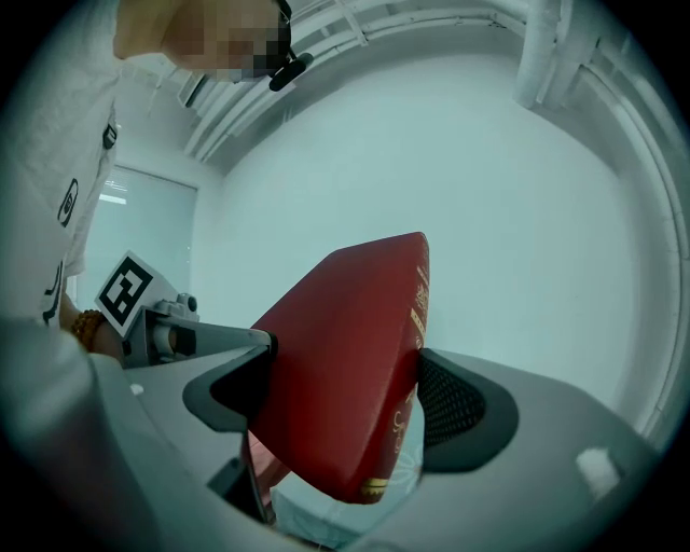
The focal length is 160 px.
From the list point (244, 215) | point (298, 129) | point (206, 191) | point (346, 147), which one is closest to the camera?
point (346, 147)

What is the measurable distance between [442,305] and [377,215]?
502 mm

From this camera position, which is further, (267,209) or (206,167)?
(206,167)

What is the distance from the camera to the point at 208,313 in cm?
150.3

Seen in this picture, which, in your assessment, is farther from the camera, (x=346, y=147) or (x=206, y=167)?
(x=206, y=167)

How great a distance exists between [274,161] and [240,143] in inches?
45.10

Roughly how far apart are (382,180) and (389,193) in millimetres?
87

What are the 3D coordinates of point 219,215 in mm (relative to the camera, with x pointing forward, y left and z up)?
(1649, 1465, 703)

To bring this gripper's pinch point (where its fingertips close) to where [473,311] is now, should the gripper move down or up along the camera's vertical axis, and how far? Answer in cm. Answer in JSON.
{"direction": "down", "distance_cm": 10.1}

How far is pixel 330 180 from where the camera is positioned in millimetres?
889

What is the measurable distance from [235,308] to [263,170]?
1284mm

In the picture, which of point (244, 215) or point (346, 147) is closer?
point (346, 147)

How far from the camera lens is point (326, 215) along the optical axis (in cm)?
89.2

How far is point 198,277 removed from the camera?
57.36 inches

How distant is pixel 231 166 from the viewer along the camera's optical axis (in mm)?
1658

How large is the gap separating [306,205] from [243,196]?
91.4 cm

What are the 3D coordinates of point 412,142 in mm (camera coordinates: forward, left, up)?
(663, -371, 668)

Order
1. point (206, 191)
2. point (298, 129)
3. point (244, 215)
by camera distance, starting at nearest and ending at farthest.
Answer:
point (298, 129) → point (244, 215) → point (206, 191)

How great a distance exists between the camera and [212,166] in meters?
1.57

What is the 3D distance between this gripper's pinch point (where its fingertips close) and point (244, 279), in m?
1.42

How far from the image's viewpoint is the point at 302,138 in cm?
103.8

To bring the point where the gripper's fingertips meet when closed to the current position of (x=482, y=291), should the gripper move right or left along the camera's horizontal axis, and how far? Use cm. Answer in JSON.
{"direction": "right", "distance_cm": 57.6}

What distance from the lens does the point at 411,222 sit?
0.67 meters

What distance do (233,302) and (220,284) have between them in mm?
363

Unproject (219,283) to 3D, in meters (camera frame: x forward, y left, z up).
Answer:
(1.533, 1.314, -0.110)

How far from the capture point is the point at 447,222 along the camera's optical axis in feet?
1.97

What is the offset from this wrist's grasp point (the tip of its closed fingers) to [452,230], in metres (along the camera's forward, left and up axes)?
(0.484, -0.476, 0.232)
